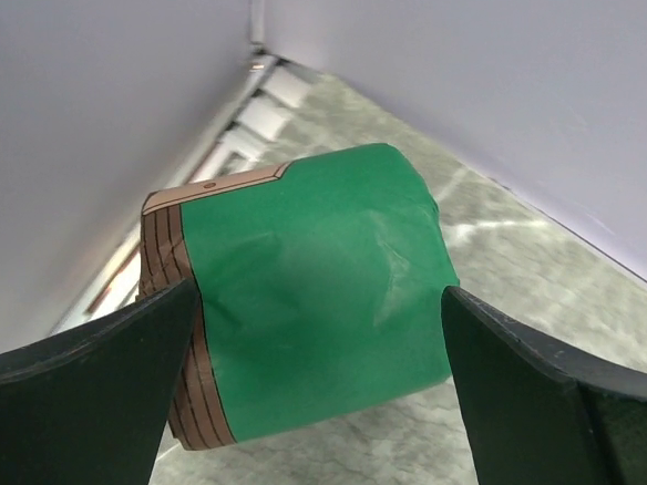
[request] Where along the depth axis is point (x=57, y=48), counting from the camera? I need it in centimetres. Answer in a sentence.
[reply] The estimated depth of point (x=57, y=48) from the camera is 13.7 centimeters.
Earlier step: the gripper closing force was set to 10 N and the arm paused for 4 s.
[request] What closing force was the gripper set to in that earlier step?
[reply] The gripper closing force was set to 10 N.
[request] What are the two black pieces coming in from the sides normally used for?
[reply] Gripping and holding objects
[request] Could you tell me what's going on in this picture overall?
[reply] A puffy green item with a brown, dark-lined end sits between two black gripper fingers. Below it is a grey marbled surface, with plain pale panels rising on both sides and some white slats at the upper left.
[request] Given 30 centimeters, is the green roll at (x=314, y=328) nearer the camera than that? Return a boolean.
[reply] True
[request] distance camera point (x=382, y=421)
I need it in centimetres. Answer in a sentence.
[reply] The distance between the lens and point (x=382, y=421) is 24.8 centimeters.
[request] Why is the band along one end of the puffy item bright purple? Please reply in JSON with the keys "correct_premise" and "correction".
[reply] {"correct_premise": false, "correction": "The band along that end is brown with dark lines, not purple."}
